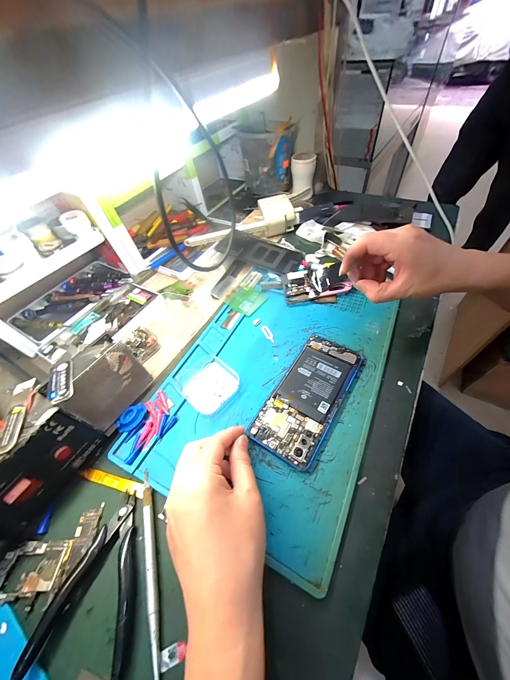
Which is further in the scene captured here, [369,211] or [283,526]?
[369,211]

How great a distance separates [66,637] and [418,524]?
42.8cm

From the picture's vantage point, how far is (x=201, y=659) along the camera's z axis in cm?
13.3

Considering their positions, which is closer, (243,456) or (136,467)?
(243,456)

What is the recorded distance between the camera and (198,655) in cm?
13.5

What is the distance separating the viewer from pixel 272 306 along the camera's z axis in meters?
0.383

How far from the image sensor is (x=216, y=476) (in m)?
0.187

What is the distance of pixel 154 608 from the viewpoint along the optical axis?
7.39 inches

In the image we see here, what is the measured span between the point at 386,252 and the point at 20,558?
0.451 m

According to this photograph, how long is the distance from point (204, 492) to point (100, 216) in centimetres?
42.4

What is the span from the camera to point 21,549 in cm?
22.5

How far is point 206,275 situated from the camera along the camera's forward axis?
1.489 ft

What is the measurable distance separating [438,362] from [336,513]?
119.0 cm

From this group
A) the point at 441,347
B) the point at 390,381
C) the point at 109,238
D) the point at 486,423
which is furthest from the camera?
the point at 441,347

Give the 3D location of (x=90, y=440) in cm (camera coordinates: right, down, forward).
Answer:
(-17.1, 10.6, 25.9)

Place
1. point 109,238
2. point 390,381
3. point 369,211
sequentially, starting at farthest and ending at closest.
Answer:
point 369,211 → point 109,238 → point 390,381

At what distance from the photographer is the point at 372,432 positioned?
251 millimetres

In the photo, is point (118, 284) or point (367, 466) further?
point (118, 284)

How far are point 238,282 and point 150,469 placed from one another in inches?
11.67

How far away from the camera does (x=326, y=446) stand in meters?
0.248

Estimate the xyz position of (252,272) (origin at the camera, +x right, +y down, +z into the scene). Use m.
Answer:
(-0.002, -0.115, 0.424)

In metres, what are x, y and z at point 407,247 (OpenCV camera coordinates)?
(0.154, -0.091, 0.238)

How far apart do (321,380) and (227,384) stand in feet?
0.382
